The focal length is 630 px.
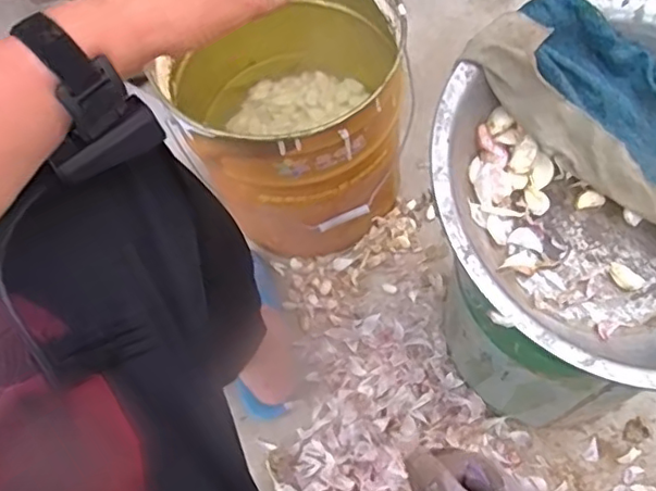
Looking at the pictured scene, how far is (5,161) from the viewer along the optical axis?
37.1 cm

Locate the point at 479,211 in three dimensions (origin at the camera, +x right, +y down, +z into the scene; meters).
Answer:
(0.139, -0.031, 0.570)

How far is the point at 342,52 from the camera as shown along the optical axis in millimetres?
1001

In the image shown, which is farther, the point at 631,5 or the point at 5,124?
the point at 631,5

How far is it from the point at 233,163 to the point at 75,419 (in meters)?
0.404

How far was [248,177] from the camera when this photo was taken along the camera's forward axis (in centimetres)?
78.3

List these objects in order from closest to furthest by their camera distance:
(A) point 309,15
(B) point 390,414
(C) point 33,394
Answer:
(C) point 33,394, (B) point 390,414, (A) point 309,15

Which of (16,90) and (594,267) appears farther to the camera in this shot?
(594,267)

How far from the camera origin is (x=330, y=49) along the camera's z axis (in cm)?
99.9

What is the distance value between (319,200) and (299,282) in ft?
0.641

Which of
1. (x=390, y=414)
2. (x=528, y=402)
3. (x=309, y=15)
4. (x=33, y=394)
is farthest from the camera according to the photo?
(x=309, y=15)

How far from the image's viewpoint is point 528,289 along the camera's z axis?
0.554 metres

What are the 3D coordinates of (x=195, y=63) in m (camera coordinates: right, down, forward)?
(-0.188, -0.260, 0.953)

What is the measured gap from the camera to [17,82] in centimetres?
36.2

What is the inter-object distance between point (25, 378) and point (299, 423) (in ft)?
1.669

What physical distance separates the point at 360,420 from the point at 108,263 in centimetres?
51.2

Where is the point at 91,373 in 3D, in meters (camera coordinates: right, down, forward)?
(-0.158, 0.087, 0.437)

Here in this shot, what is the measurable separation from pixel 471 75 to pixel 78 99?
0.303m

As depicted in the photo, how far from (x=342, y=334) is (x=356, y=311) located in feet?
0.136

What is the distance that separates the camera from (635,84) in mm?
591

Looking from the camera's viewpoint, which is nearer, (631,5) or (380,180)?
(631,5)

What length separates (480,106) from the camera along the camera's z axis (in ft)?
1.899

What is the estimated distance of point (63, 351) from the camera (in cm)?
43.5
